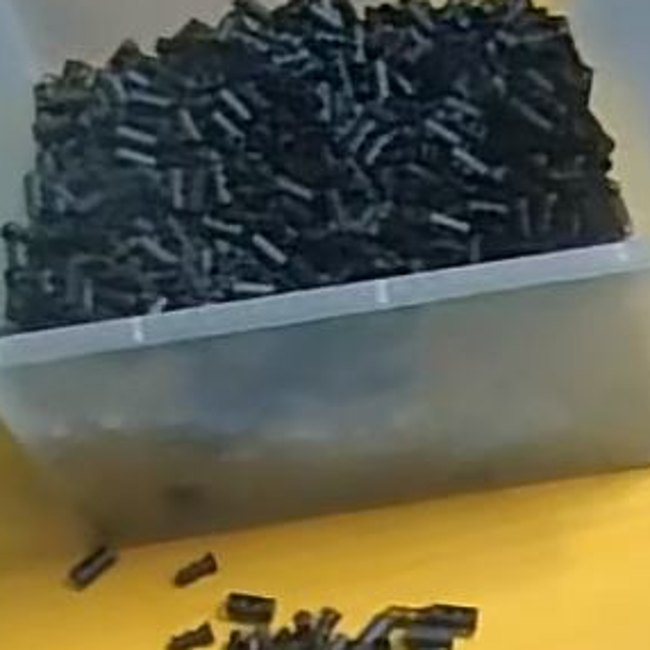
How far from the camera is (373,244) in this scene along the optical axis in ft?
1.964

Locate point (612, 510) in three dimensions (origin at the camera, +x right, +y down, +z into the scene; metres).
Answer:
(0.113, 0.073, 0.525)

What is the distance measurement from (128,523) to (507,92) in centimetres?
26.8

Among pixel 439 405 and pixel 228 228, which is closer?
pixel 439 405

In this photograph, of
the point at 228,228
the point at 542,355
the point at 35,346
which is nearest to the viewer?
the point at 35,346

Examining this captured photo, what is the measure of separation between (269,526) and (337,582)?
4.2cm

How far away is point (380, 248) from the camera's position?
59.7cm

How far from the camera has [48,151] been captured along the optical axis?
61.4 cm

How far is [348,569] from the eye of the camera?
510 mm

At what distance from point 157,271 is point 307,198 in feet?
0.282

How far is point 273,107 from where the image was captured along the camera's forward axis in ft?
2.036

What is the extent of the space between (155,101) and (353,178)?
9.7 centimetres

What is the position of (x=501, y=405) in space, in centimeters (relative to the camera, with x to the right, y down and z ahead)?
(6.8, 3.1, 51.5)

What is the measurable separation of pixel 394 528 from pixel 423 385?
60 millimetres

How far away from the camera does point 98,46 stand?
0.661 metres

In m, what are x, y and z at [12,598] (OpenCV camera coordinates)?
(-0.122, 0.107, 0.518)

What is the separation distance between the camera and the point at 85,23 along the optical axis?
656 millimetres

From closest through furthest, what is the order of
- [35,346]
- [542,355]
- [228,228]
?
[35,346] → [542,355] → [228,228]

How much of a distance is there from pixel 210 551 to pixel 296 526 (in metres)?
0.036

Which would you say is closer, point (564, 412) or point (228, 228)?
point (564, 412)

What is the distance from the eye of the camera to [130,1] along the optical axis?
65.6cm

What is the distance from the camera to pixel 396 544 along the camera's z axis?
0.520 metres

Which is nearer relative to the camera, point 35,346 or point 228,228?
point 35,346
